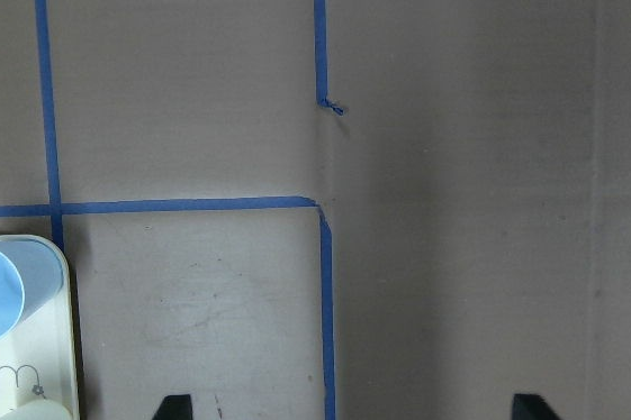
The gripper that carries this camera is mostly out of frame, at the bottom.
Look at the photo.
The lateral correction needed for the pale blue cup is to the left.
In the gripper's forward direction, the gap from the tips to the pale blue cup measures 30 centimeters.
